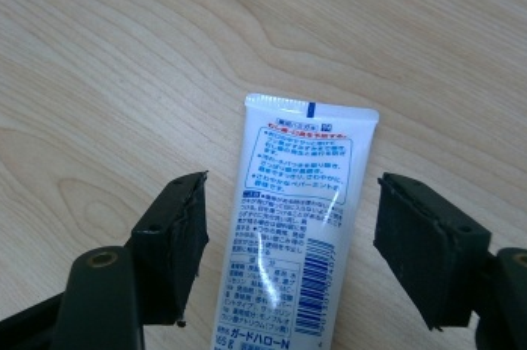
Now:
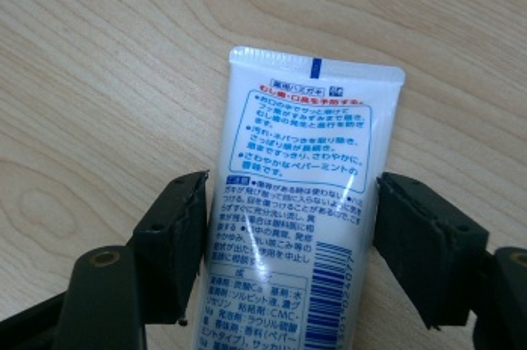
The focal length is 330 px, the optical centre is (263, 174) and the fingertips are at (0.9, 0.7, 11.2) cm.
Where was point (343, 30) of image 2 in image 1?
[333, 80]
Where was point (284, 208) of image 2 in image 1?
[285, 214]
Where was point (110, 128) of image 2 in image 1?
[154, 155]
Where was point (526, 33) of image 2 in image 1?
[475, 82]
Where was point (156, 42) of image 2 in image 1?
[189, 90]
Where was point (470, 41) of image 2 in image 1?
[431, 88]
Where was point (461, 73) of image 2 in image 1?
[425, 112]
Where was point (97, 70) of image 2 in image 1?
[144, 111]
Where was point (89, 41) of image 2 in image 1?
[139, 89]
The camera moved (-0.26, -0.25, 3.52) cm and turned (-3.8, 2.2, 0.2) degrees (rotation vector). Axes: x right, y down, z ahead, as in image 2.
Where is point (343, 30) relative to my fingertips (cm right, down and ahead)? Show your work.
Same point in image 1: (333, 80)
Lens distortion: small
Corrected for the turn = (333, 80) rotated by (3.8, -2.2, -0.2) degrees = (321, 56)
Shift in y = 56 − 30 = 26 px
Pixels from centre = 56 − 174 = -118 px
Depth = (focal length × move down − pixels from centre × move ahead) / shift = (330 × (-0.25) − (-118) × 3.52) / 26 = (-82.5 − (-415.36)) / 26 = 332.86 / 26 = 12.8 cm
Right of the camera = (x − centre x) × depth / focal length = (343 − 263) × 12.8 / 330 = 3.1 cm
Down from the camera = (y − centre y) × depth / focal length = (30 − 174) × 12.8 / 330 = -5.6 cm
From the fingertips = (right, down, depth) − fingertips = (3.1, -5.6, 12.8) − (0.9, 0.7, 11.2) = (2.2, -6.3, 1.6) cm
Would the fingertips close on that exact spot? no
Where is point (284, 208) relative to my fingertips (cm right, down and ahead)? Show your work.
Same point in image 1: (285, 214)
Lens distortion: small
Corrected for the turn = (285, 214) rotated by (3.8, -2.2, -0.2) degrees = (272, 192)
Shift in y = 192 − 208 = -16 px
Pixels from centre = 192 − 174 = 18 px
Depth = (focal length × move down − pixels from centre × move ahead) / shift = (330 × (-0.25) − 18 × 3.52) / (-16) = (-82.5 − 63.36) / (-16) = -145.86 / (-16) = 9.1 cm
Right of the camera = (x − centre x) × depth / focal length = (284 − 263) × 9.1 / 330 = 0.6 cm
Down from the camera = (y − centre y) × depth / focal length = (208 − 174) × 9.1 / 330 = 0.9 cm
From the fingertips = (right, down, depth) − fingertips = (0.6, 0.9, 9.1) − (0.9, 0.7, 11.2) = (-0.3, 0.2, -2.1) cm
Would the fingertips close on that exact spot? yes
